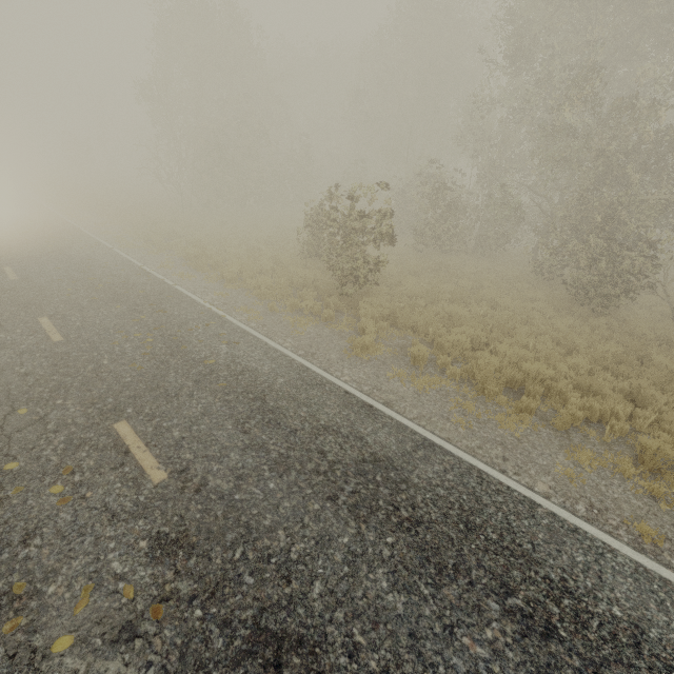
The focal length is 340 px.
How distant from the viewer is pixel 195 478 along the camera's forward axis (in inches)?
178

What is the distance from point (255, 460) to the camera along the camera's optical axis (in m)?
4.89

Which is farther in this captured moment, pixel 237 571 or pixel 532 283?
pixel 532 283

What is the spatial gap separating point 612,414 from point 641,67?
12497 millimetres

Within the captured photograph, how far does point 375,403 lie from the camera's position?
6516 millimetres

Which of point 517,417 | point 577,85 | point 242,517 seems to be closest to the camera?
point 242,517

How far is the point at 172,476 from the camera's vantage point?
4.51 meters

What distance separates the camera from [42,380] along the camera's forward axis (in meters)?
6.05

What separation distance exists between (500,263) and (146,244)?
59.8ft

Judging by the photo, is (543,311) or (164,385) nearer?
(164,385)

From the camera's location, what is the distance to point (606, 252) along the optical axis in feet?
38.8

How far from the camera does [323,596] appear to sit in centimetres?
342

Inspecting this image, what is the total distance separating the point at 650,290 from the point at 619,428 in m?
6.01

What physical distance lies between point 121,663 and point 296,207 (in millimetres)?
32551

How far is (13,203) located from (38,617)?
2745 cm

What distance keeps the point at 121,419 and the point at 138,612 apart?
2.97 metres

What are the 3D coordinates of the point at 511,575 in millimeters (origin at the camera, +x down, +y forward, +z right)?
(2700, 3814, 1973)

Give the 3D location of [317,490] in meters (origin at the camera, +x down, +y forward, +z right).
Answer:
(2.07, 4.54, -0.26)

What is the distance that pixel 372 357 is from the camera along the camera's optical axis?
8430 mm

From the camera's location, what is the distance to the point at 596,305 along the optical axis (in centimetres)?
1188

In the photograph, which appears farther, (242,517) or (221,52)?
(221,52)

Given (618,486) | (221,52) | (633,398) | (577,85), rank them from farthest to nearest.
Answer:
(221,52), (577,85), (633,398), (618,486)

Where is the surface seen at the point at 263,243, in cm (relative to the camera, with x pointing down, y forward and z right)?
(-468, 1692, -368)
